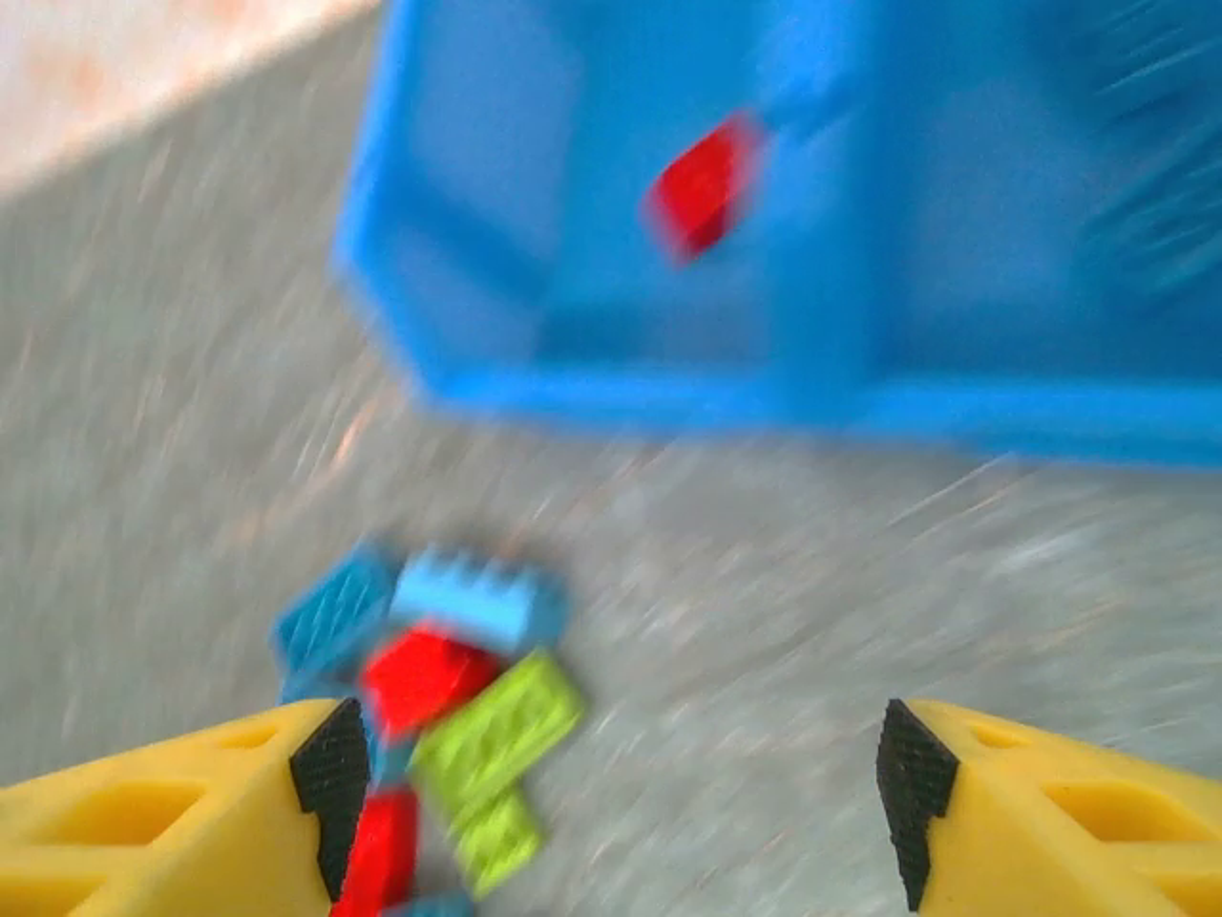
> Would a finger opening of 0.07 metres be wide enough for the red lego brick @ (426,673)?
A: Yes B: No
A
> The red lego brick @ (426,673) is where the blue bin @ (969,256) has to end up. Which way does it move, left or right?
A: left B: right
A
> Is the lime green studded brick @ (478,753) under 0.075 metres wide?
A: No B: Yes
B
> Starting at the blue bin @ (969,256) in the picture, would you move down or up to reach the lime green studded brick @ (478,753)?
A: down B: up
A
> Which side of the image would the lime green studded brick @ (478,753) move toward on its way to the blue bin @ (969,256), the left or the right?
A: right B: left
A
